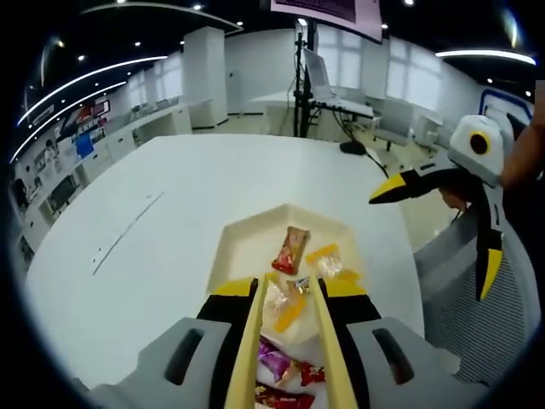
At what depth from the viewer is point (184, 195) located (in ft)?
1.257

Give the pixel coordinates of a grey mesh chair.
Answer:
(477,324)

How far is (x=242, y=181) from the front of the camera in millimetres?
426

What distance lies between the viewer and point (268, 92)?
3.906m

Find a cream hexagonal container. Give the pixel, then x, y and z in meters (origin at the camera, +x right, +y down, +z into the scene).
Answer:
(243, 239), at (-0.068, 0.059, 0.277)

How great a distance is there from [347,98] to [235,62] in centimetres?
299.7

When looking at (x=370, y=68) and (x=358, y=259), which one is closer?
(x=358, y=259)

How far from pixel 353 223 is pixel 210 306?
0.297 metres

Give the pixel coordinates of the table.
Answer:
(153, 230)

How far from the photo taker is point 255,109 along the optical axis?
426.4 centimetres

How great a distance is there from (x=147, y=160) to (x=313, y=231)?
717 mm

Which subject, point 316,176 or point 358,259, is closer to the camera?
point 358,259

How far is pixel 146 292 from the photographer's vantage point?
0.616ft

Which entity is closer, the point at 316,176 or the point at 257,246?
the point at 257,246

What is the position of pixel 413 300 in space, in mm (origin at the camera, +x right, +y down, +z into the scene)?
(189, 146, 187)

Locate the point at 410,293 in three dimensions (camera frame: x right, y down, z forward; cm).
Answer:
(18.8, 13.8, 19.6)

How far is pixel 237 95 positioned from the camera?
13.333 feet

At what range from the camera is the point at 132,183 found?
1.421ft

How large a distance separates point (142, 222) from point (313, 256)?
14.30 inches

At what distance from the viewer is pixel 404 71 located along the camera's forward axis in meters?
2.760
